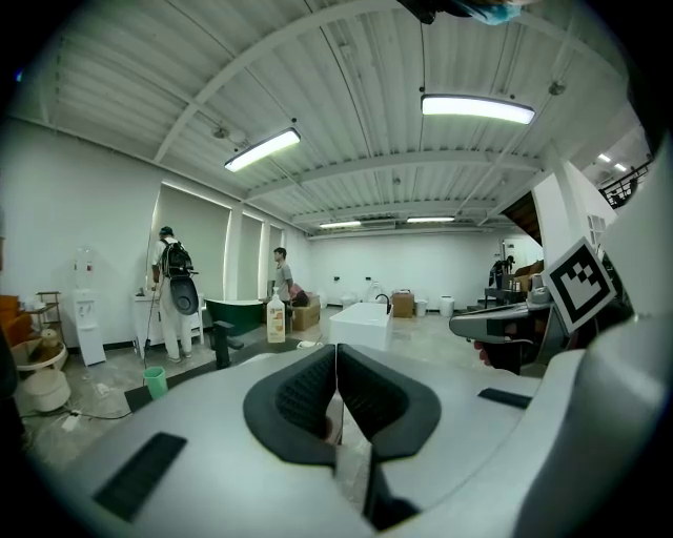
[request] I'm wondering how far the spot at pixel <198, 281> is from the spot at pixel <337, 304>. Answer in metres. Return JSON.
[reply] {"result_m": 4.48}
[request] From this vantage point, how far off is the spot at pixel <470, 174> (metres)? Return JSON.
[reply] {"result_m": 2.23}
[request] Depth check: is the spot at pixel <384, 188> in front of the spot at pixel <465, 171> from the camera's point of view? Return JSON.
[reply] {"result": false}
